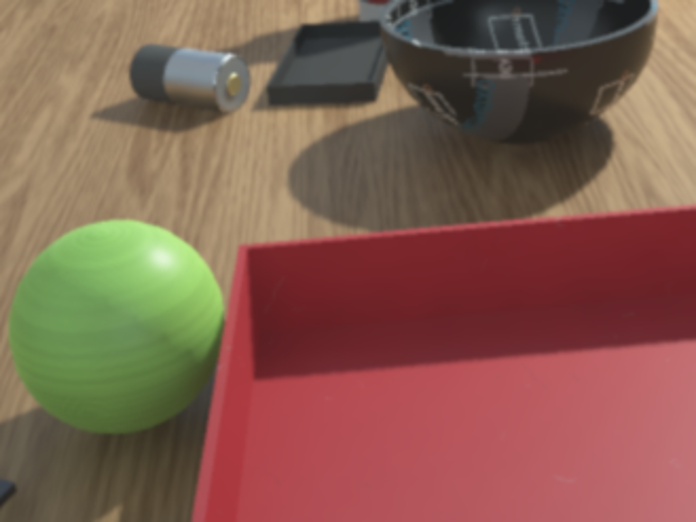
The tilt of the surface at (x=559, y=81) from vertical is 11 deg.
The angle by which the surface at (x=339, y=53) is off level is 0 deg.
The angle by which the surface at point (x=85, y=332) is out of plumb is 27 deg.
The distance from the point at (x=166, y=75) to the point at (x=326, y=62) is 3 inches.
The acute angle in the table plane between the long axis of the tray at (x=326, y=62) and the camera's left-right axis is 82 deg.
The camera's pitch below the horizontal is 28 deg.
